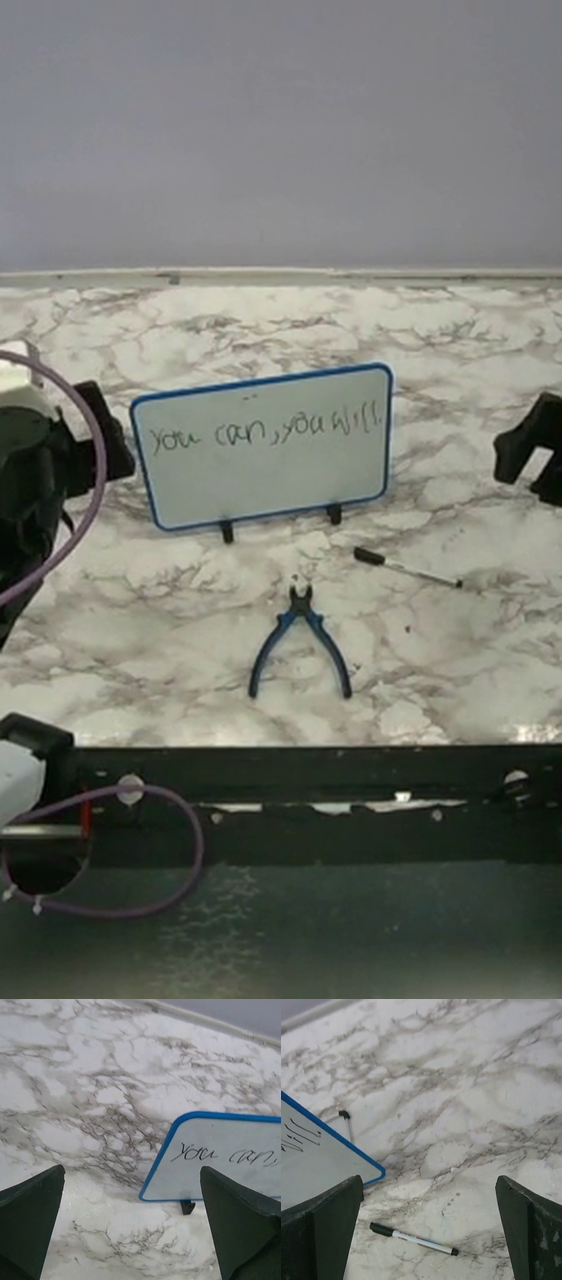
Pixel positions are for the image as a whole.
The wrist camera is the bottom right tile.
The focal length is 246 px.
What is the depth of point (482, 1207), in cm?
33.5
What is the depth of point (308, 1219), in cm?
8.9
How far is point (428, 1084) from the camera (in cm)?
40.9
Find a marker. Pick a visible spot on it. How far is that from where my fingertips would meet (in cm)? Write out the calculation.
Where the fingertips would meet: pixel (428, 1182), depth ≈ 14.9 cm
Marker: pixel (414, 1239), depth ≈ 35.5 cm
Ahead = object depth − fingertip depth = 35.5 − 14.9 = 20.6 cm
Right of the fingertips ≈ -2.8 cm
Down from the fingertips ≈ 10.9 cm
Distance = √(ahead² + right² + down²) = √(20.6² + (-2.8)² + 10.9²) = 23.5 cm
